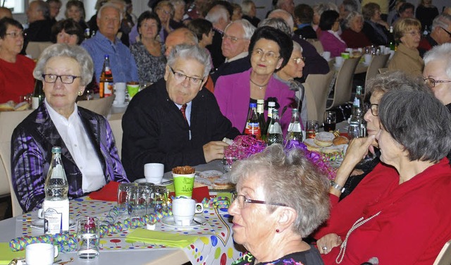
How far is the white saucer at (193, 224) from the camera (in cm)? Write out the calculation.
Edge pixels: (161, 222), (206, 221)
Actual size ~ 17.6 cm
Size in pixels = sqrt((206 - 161)**2 + (222 - 221)**2) = 45 px
Focal length ~ 690 px
Distance = focal length * actual size / size in pixels = 690 * 17.6 / 45 = 269.9 cm
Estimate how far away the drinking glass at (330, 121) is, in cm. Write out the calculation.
Edge pixels: (331, 110), (328, 131)
Actual size ~ 14.0 cm
Size in pixels = sqrt((331 - 328)**2 + (131 - 110)**2) = 21 px
Distance = focal length * actual size / size in pixels = 690 * 14.0 / 21 = 460.0 cm
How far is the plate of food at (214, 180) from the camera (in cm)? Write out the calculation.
Edge pixels: (194, 183), (233, 184)
Actual size ~ 18.3 cm
Size in pixels = sqrt((233 - 194)**2 + (184 - 183)**2) = 39 px
Distance = focal length * actual size / size in pixels = 690 * 18.3 / 39 = 323.8 cm
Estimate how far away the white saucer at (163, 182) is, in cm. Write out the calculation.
Edge pixels: (133, 181), (172, 181)
Actual size ~ 17.8 cm
Size in pixels = 172 - 133 = 39 px
Distance = focal length * actual size / size in pixels = 690 * 17.8 / 39 = 314.9 cm
